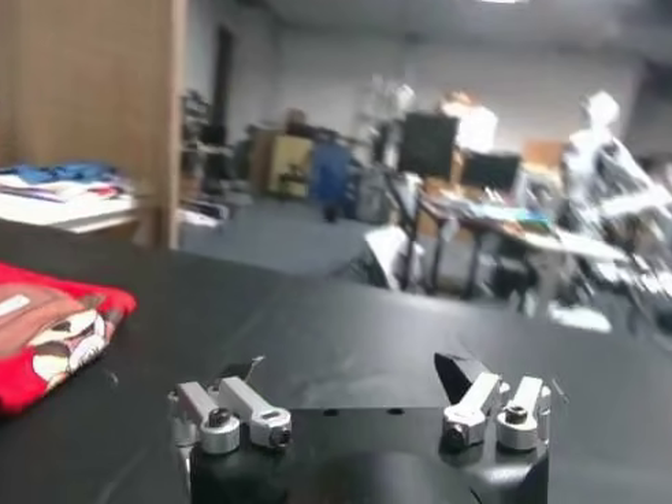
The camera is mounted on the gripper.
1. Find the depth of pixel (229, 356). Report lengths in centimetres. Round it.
41 cm
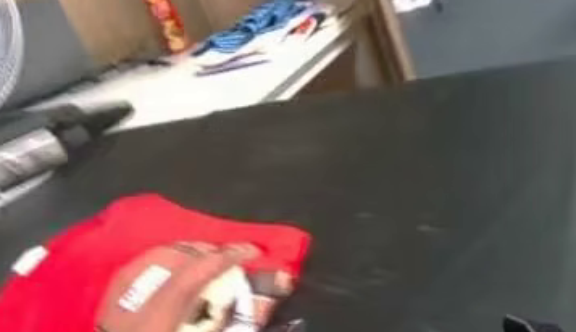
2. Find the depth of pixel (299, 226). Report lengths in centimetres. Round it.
46 cm
